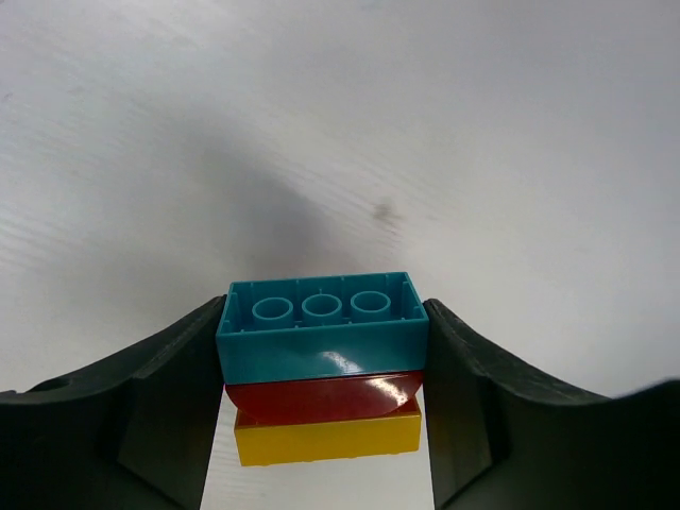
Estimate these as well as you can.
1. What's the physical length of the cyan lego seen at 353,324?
0.062 m.
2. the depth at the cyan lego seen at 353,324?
0.121 m.
